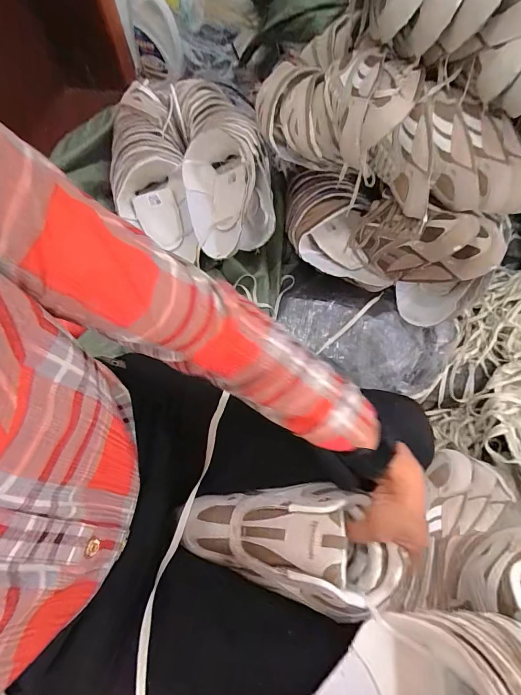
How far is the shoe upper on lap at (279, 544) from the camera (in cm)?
39.8
